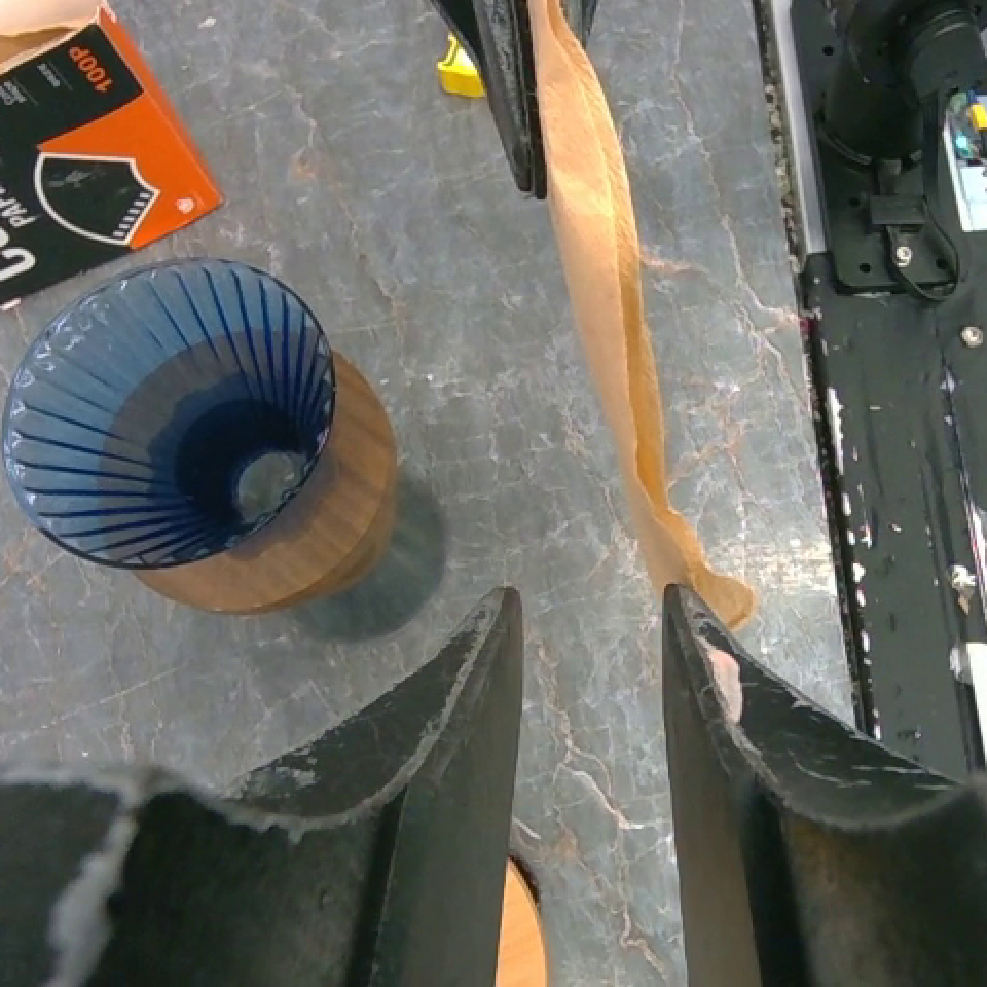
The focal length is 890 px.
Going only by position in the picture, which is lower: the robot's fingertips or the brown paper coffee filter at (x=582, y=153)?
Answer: In the picture, the robot's fingertips appear lower than the brown paper coffee filter at (x=582, y=153).
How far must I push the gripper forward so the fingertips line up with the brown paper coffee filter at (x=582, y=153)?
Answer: I'd say 1.4 in.
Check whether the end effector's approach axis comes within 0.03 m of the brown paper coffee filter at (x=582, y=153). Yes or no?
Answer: no
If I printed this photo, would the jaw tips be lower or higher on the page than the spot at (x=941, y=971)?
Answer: In the photo, the jaw tips appear higher than the spot at (x=941, y=971).
